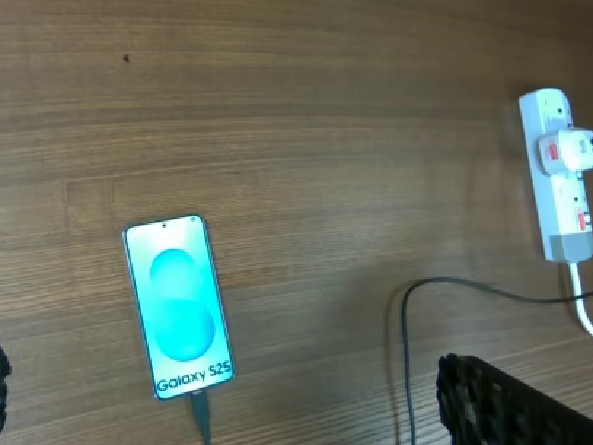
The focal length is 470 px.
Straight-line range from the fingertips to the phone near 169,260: 30.9 cm.
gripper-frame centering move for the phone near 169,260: 5.2 cm left, 14.2 cm down.
